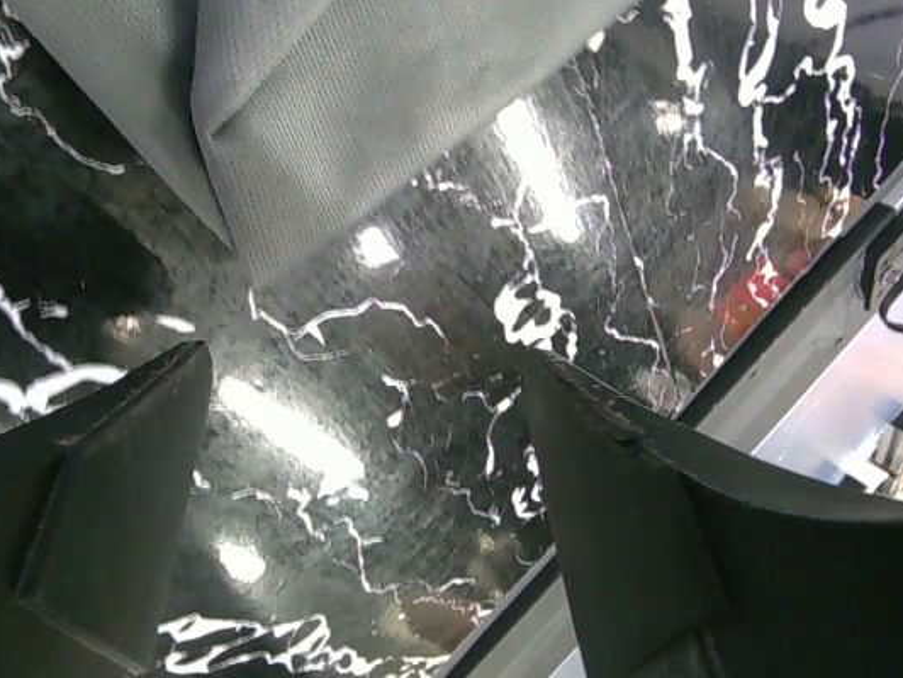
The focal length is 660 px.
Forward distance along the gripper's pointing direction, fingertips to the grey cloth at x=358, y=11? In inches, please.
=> 2.2 in
